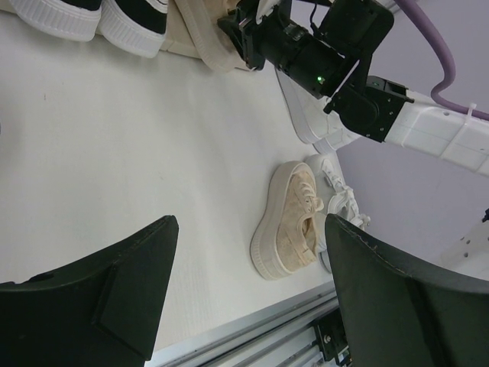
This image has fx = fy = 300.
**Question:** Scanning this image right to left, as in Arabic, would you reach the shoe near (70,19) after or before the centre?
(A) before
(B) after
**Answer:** (B)

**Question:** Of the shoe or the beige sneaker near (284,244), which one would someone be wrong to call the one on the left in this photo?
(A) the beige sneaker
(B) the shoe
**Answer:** (A)

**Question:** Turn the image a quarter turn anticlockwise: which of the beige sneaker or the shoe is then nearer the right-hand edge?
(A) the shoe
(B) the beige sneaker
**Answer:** (B)

